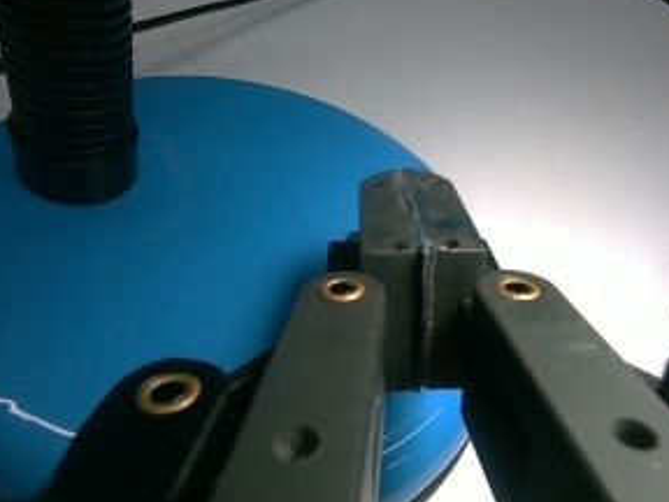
From the camera's point of view, is the surface at (293,363) or the surface at (542,115) farther away?
=> The surface at (542,115).
Determine the distance from the surface at (293,363) to the surface at (505,61). Report lengths in mm.
=> ~283 millimeters.
Compute the depth of the surface at (535,217) in camera coordinates. Report lengths in mm.
=> ~197 millimeters.
